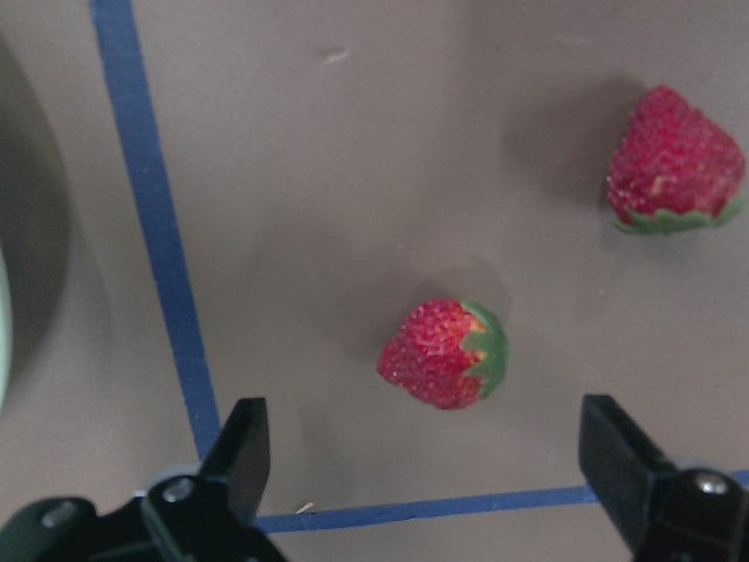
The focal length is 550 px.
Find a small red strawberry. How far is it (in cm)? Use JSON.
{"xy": [446, 356], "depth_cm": 14.8}
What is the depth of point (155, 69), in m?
0.131
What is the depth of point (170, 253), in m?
0.153
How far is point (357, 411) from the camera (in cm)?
18.6
